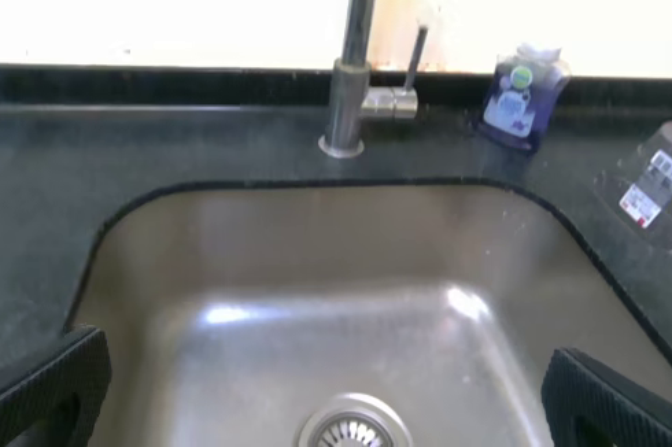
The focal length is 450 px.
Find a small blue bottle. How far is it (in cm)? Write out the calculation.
Position in the image: (534, 74)
Edge pixels: (508, 144), (541, 47)
Size in pixels = sqrt((541 - 508)**2 + (144 - 47)**2) = 102 px
True size ~ 11.2 cm
Distance = focal length * true size / size in pixels = 450 * 11.2 / 102 = 49.4 cm
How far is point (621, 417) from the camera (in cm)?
7.3
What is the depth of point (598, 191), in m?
0.48
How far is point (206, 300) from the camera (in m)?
0.43
